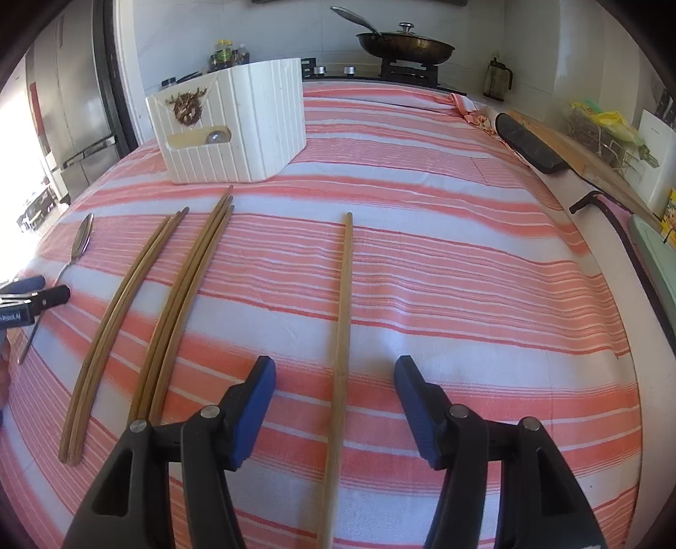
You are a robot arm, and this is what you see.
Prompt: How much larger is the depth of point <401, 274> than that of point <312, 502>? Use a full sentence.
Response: The front-to-back separation from point <312, 502> back to point <401, 274> is 76 mm.

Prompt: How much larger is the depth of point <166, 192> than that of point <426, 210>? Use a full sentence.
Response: The front-to-back separation from point <426, 210> back to point <166, 192> is 46 mm.

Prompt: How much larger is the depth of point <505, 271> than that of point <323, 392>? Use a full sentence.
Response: The front-to-back separation from point <323, 392> back to point <505, 271> is 42 mm.

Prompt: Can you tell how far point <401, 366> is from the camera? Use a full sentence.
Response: By my estimate, point <401, 366> is 106 mm from the camera.

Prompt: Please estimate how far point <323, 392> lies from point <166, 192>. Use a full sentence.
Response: The Euclidean distance from point <323, 392> to point <166, 192> measures 285 mm.

